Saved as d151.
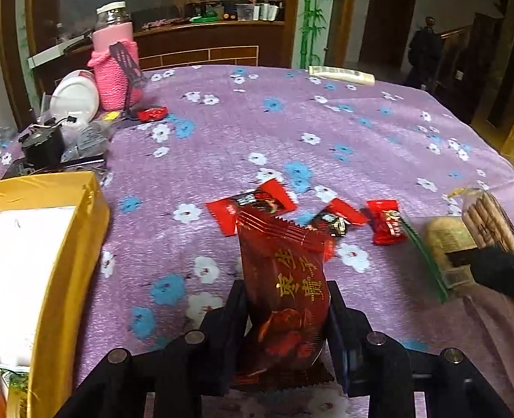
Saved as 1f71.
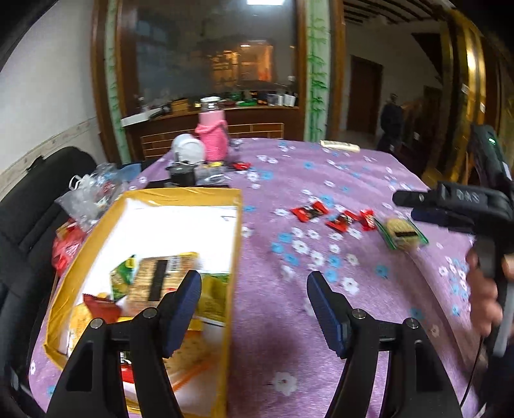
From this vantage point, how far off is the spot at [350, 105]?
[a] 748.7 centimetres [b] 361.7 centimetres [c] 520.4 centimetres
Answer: b
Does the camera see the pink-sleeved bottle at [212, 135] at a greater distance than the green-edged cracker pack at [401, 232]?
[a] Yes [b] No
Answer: a
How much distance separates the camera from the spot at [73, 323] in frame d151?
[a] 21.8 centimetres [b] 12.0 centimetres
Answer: b
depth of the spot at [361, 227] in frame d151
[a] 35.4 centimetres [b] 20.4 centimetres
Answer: b
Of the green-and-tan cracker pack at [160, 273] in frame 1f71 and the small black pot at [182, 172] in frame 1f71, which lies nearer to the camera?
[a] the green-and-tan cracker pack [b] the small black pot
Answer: a
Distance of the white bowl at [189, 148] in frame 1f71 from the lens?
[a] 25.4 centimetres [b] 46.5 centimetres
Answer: b
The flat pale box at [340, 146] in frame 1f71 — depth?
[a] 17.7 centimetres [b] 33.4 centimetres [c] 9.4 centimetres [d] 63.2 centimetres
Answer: d
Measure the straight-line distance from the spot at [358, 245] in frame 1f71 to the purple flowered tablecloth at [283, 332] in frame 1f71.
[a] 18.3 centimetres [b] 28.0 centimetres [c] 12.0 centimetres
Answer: a
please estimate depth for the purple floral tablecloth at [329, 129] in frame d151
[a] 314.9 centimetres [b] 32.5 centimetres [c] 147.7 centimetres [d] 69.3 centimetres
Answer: b
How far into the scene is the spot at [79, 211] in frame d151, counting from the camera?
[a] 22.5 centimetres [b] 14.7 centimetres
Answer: b
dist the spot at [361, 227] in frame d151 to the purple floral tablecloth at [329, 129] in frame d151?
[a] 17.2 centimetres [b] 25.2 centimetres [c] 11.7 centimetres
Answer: a
